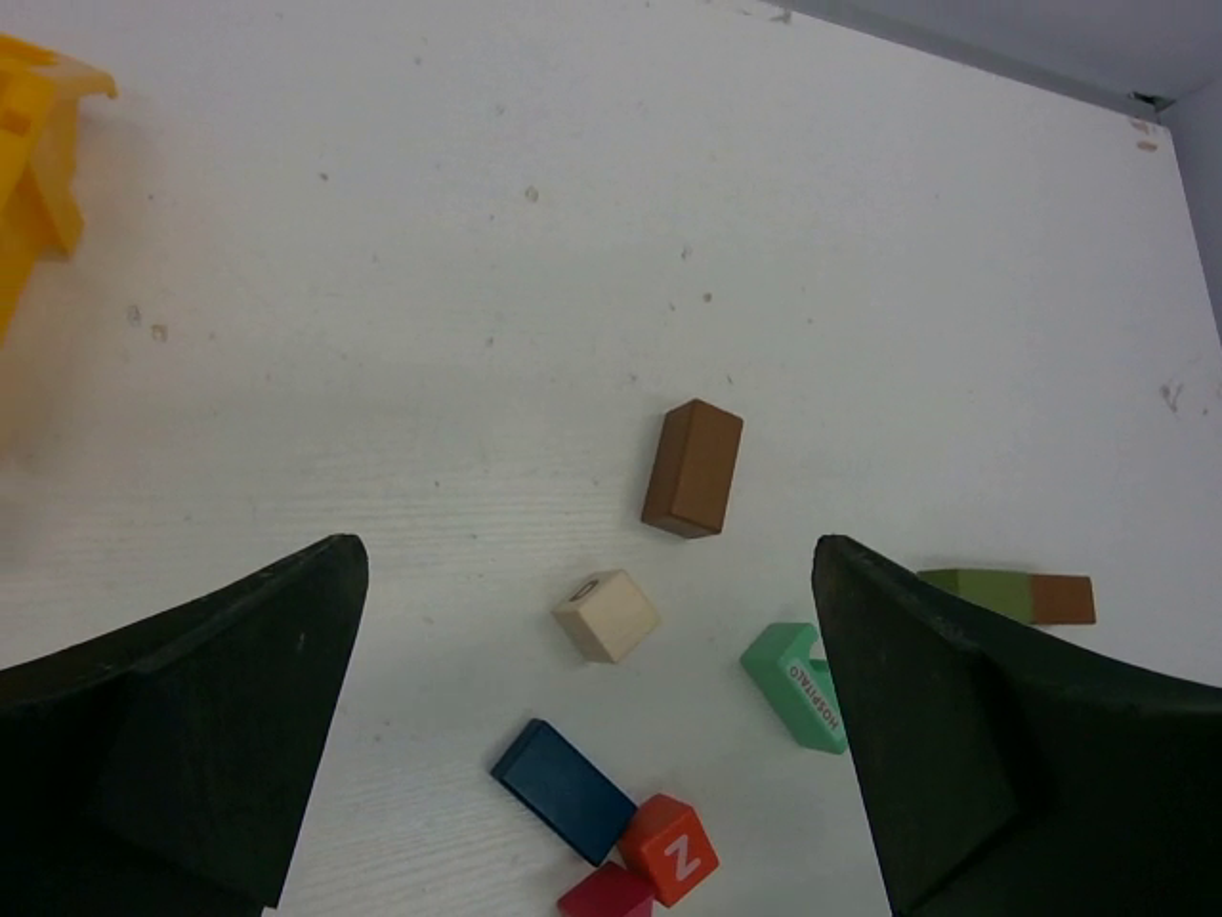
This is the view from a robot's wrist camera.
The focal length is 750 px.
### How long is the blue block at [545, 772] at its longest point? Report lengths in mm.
63

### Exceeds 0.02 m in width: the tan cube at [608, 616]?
yes

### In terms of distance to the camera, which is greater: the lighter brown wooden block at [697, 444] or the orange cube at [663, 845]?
lighter brown wooden block

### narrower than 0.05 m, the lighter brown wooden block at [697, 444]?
yes

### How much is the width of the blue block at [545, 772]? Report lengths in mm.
29

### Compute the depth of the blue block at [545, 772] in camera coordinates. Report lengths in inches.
12.3

